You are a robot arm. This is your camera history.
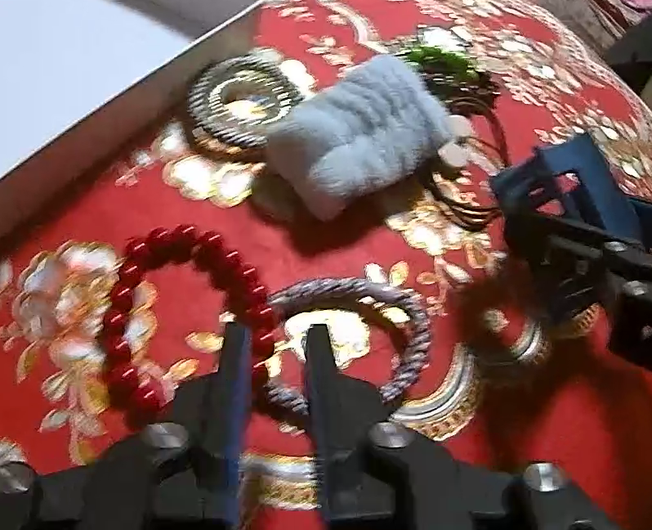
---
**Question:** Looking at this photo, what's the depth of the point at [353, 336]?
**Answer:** 17.5 centimetres

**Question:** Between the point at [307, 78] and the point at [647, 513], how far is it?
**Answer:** 27.0 centimetres

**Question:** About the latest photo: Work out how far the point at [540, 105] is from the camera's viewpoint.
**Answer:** 31.7 centimetres

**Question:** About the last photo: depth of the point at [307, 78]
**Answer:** 25.4 centimetres

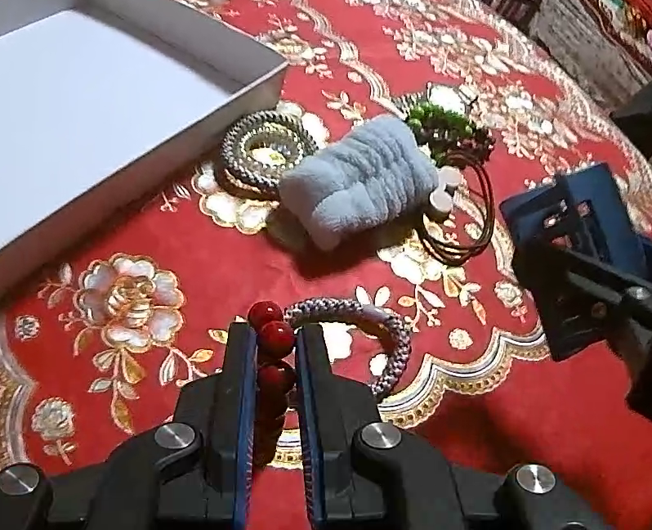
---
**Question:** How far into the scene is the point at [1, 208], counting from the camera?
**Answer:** 20.8 centimetres

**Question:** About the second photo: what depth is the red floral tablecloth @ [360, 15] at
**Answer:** 44.3 centimetres

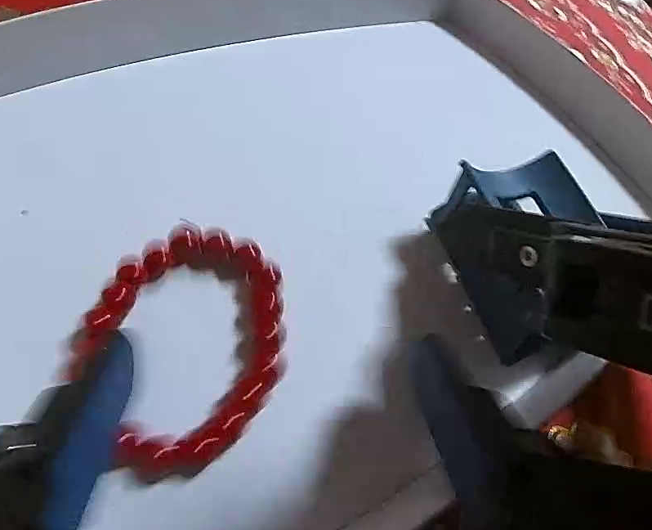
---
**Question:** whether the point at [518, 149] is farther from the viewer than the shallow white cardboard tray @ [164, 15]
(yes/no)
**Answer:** yes

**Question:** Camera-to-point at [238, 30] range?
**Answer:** 22.6 centimetres

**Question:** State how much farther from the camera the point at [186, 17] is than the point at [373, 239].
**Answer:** 3.0 centimetres

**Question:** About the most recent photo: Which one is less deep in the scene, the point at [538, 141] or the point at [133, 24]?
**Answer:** the point at [133, 24]

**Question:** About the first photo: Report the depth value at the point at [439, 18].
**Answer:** 35.1 centimetres

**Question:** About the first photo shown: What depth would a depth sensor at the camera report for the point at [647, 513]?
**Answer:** 16.4 centimetres

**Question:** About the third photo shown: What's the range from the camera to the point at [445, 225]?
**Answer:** 16.7 centimetres

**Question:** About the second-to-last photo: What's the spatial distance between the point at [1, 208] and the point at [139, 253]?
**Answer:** 7.7 centimetres

